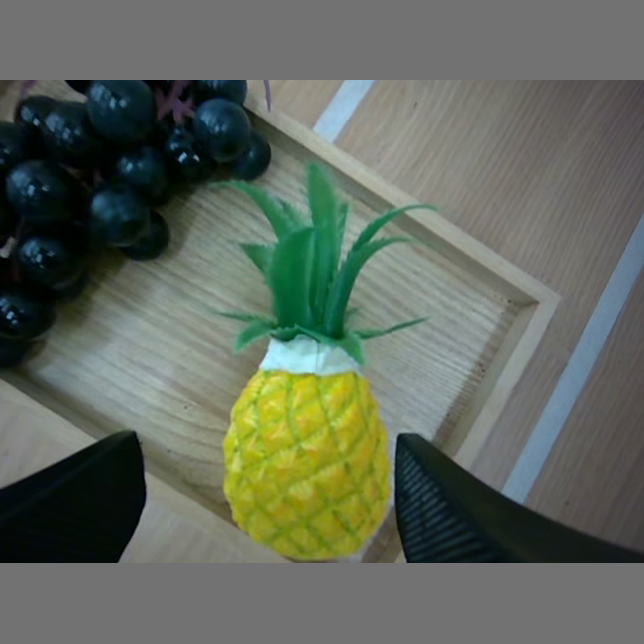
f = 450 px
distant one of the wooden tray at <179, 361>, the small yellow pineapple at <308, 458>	wooden tray
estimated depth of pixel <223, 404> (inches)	7.6
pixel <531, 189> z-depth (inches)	8.9
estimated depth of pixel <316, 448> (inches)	5.4
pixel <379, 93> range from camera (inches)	8.8
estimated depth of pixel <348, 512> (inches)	5.4
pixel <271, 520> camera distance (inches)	5.4
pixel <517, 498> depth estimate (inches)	8.2
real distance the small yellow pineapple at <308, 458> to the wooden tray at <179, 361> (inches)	3.3
